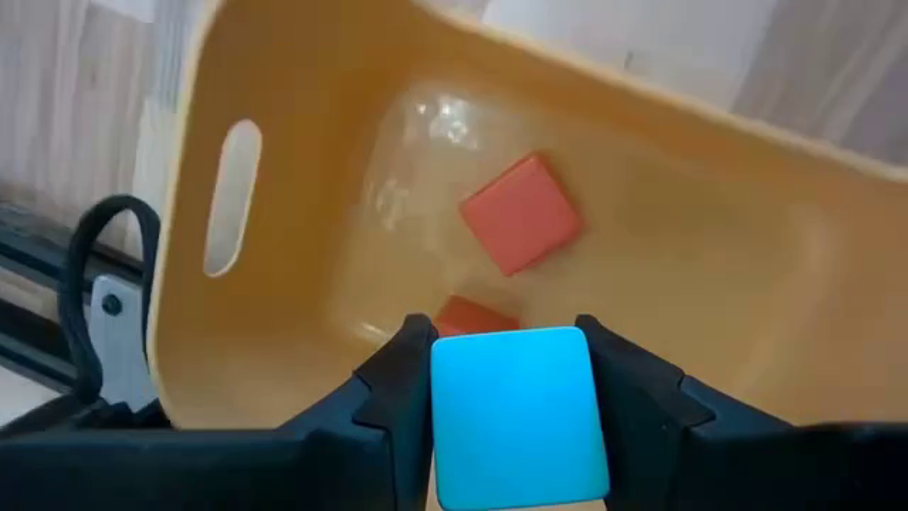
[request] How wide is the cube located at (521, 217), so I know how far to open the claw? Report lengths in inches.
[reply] 1.4
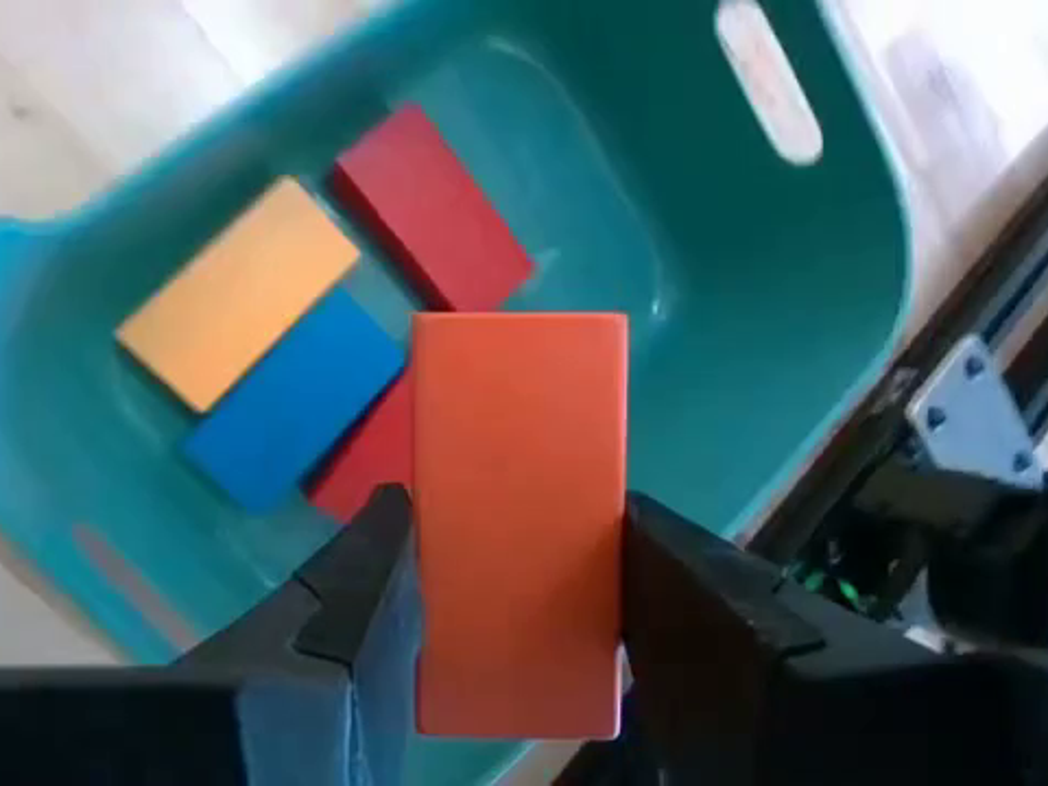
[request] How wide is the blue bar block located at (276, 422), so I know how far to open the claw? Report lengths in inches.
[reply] 1.1
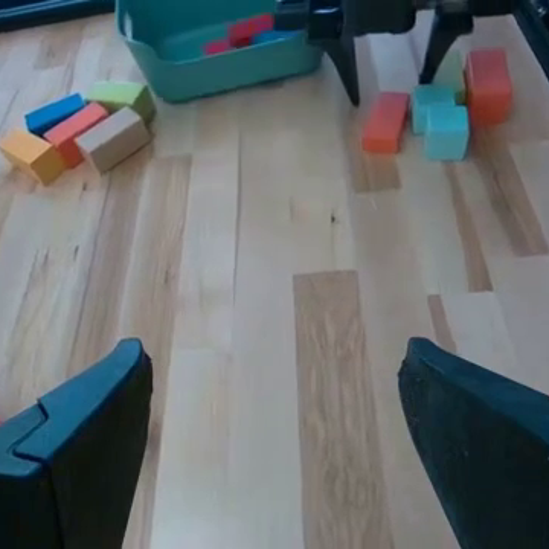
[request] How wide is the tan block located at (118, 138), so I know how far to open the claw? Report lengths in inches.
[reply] 1.5
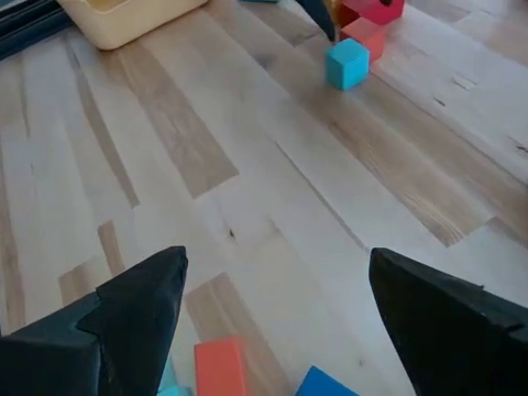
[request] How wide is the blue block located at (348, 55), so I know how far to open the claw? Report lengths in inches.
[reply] 1.6
